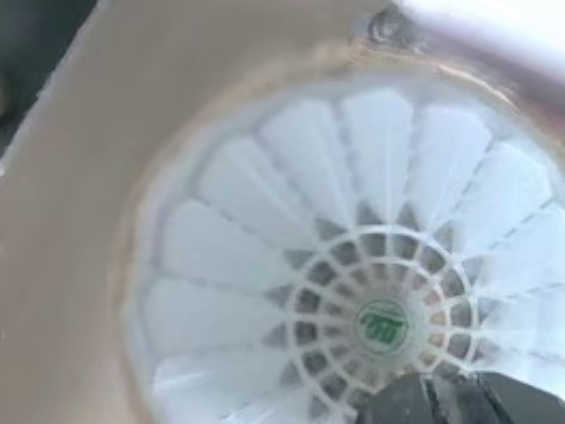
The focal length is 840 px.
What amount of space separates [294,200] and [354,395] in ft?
0.11

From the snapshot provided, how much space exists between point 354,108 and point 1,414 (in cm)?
15.2

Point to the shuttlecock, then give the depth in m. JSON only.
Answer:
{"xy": [337, 266], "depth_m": 0.136}

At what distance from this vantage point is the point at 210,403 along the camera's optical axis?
13.2cm

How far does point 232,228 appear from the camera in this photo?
13.5cm

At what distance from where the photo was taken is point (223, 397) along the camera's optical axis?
0.434ft

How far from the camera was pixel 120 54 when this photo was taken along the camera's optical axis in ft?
0.94

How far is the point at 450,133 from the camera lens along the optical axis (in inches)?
5.07

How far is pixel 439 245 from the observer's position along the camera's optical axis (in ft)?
0.43

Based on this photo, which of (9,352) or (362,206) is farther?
(9,352)

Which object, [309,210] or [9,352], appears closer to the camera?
[309,210]

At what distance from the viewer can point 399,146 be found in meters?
0.13

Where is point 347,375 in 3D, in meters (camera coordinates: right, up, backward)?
(0.011, -0.027, -0.135)

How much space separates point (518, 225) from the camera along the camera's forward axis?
0.13 m

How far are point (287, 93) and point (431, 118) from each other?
2.3 cm

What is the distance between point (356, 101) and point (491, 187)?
0.02 m

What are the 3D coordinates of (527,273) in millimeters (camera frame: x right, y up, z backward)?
(38, -9, -127)

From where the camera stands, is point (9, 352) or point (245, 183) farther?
point (9, 352)
